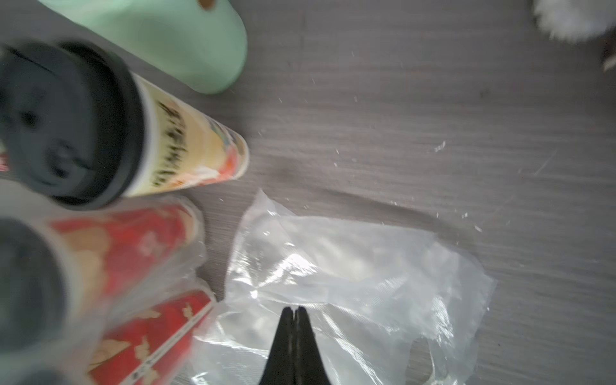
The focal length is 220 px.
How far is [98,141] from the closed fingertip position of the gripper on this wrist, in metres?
0.12

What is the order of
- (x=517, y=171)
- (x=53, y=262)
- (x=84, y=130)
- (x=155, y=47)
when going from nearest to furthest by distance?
1. (x=84, y=130)
2. (x=53, y=262)
3. (x=155, y=47)
4. (x=517, y=171)

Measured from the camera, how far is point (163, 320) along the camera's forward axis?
23.2cm

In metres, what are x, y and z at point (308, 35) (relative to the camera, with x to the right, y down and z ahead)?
(0.014, -0.174, 0.253)

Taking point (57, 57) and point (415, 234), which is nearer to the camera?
point (57, 57)

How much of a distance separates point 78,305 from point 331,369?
0.25 meters

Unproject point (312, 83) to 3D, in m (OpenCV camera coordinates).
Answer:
(0.019, -0.122, 0.255)

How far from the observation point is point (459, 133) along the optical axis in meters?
0.22

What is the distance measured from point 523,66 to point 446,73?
65 mm

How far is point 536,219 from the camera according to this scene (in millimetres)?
212

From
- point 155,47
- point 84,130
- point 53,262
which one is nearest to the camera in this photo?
point 84,130

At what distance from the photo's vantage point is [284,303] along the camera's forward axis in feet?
0.91

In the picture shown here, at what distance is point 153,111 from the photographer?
0.412 ft

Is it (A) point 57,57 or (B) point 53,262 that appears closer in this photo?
(A) point 57,57

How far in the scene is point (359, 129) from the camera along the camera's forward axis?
0.25 meters

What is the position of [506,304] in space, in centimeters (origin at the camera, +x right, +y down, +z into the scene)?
(21.7, 10.6, 22.2)

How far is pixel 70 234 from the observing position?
0.529ft

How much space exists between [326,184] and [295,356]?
0.20 m

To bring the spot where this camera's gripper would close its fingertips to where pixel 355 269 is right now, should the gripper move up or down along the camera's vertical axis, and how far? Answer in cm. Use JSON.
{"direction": "down", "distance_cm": 3.3}

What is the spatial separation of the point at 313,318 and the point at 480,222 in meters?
0.21

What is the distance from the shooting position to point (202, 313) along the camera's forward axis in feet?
0.90

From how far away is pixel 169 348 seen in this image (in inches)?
8.62

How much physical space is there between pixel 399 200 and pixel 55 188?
0.891ft

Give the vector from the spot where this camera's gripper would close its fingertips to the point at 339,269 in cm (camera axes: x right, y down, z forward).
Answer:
(5.1, 3.5, 16.6)

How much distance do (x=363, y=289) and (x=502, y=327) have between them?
14.1cm

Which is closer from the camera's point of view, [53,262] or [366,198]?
[53,262]

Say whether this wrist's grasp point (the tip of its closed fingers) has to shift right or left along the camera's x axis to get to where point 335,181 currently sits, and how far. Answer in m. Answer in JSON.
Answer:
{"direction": "right", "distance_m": 0.045}
